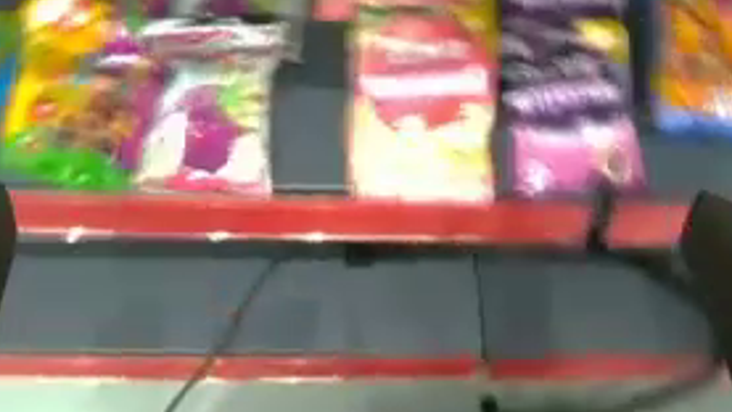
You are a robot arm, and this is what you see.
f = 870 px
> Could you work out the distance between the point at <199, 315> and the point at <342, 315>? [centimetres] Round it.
17 cm
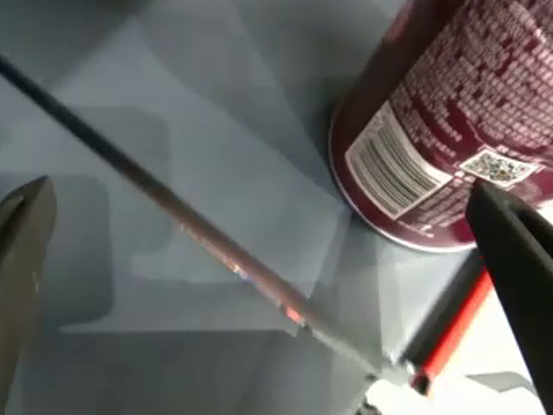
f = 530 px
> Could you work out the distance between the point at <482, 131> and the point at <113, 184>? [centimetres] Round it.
10 cm
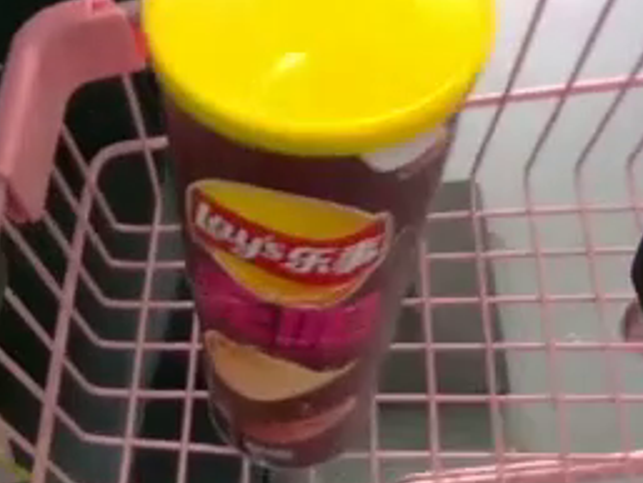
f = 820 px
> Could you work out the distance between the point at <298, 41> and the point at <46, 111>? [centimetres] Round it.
16 cm
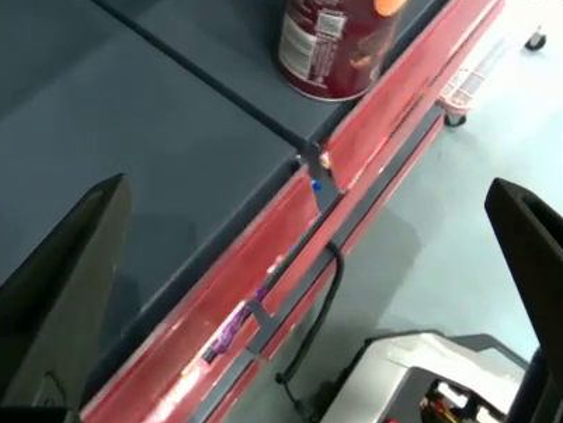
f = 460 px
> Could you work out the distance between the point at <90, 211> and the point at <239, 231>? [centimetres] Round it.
14 cm
